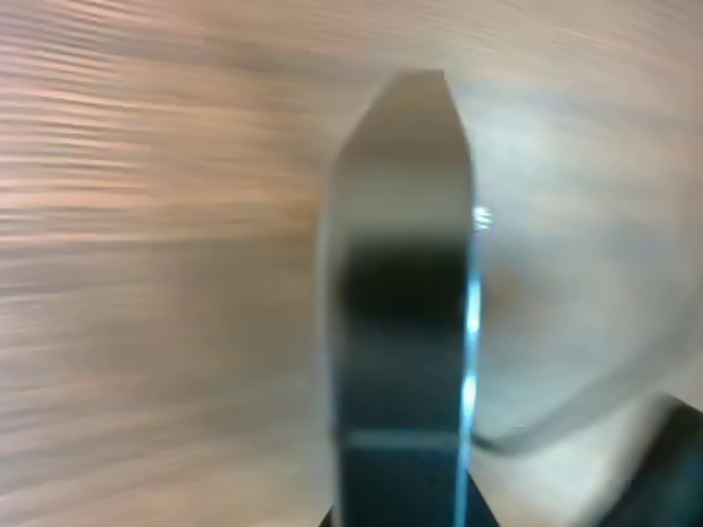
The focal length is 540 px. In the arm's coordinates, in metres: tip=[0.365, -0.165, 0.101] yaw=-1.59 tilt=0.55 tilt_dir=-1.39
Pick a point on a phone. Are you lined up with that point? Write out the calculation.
Phone: pixel (403, 301)
Going straight down, the gripper lands at: (245, 297)
Gap right in the picture: about -0.017 m, after correcting for the viewing angle (in raw pixels, the point is right of the landing spot)
Gap up in the picture: about 0.048 m
Picture right, in the arm's axes = (cos(yaw), sin(yaw)) = (cos(-1.59), sin(-1.59)) = (-0.019, -1.000)
Picture up, in the arm's axes = (-sin(yaw), cos(yaw)) = (1.000, -0.019)
Move = gap right * picture right + gap up * picture up = -0.017 * (-0.019, -1.000) + 0.048 * (1.000, -0.019) = (0.048, 0.016) m
New position = tip + move = (0.365, -0.165) + (0.048, 0.016) = (0.413, -0.149) m
Distance to move = sqrt(0.048^2 + 0.016^2) = 0.051 m
Lined up (within 0.02 m)? 0.051 >= 0.02, so no
